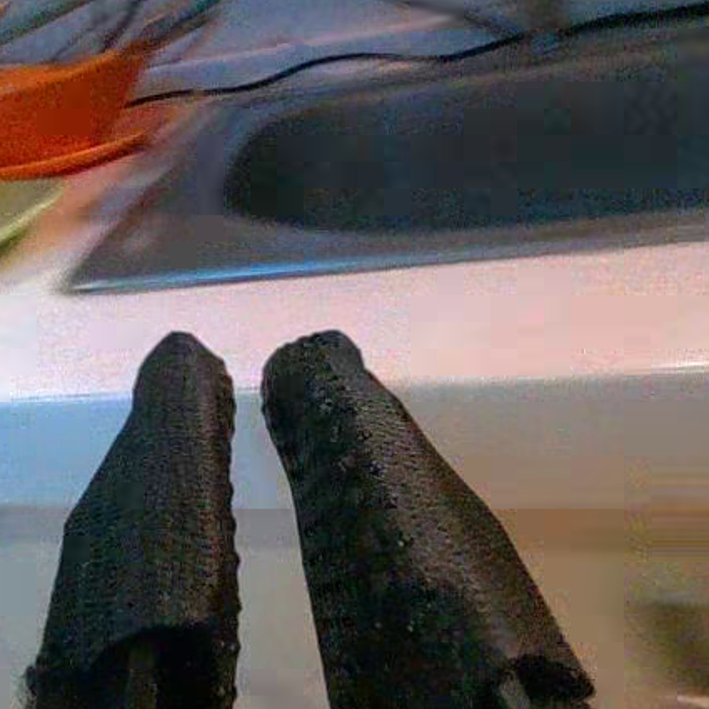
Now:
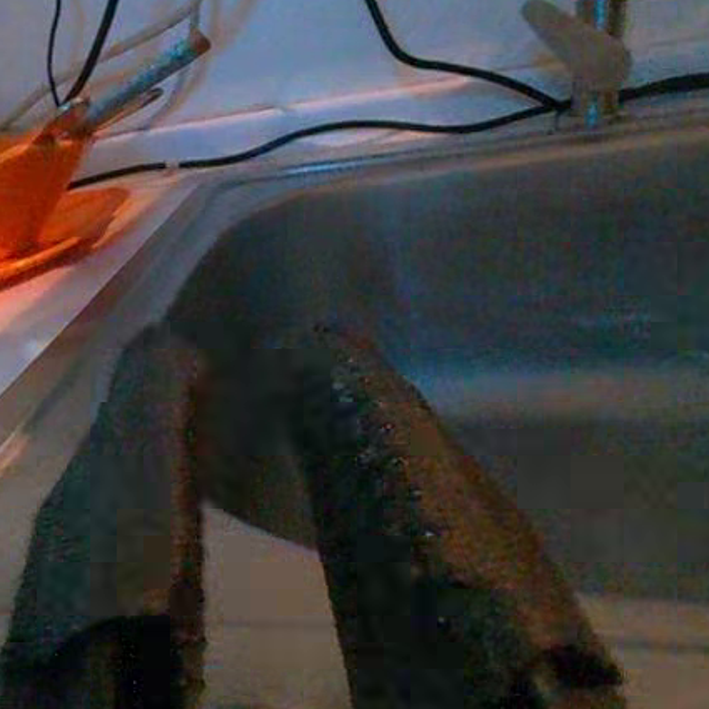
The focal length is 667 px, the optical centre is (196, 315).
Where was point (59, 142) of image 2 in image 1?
[129, 56]
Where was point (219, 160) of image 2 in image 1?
[239, 88]
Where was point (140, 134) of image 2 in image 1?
[175, 65]
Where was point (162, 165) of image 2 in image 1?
[192, 92]
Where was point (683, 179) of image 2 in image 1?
[607, 92]
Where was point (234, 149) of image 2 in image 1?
[251, 78]
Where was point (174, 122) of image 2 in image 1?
[202, 55]
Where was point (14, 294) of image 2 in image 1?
[101, 169]
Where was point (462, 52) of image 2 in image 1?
out of view
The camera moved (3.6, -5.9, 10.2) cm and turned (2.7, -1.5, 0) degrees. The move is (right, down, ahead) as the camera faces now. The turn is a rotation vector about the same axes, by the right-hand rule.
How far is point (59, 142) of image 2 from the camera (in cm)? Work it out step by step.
Match in image 1: (129, 56)
Lens distortion: small
Without the rotation = (129, 56) rotated by (-2.7, 1.5, 0) degrees = (148, 92)
Shift in x = 148 − 59 = 89 px
Pixels from centre = 148 − 196 = -48 px
Depth = (focal length × move right − pixels from centre × move ahead) / shift = (667 × 3.6 − (-48) × 10.2) / 89 = (2401.2 − (-489.6)) / 89 = 2890.8 / 89 = 32.5 cm
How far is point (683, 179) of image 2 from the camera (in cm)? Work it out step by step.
Match in image 1: (607, 92)
Lens distortion: small
Without the rotation = (607, 92) rotated by (-2.7, 1.5, 0) degrees = (625, 123)
Shift in x = 625 − 683 = -58 px
Pixels from centre = 625 − 196 = 429 px
Depth = (focal length × move right − pixels from centre × move ahead) / shift = (667 × 3.6 − 429 × 10.2) / (-58) = (2401.2 − 4375.8) / (-58) = -1974.6 / (-58) = 34.0 cm
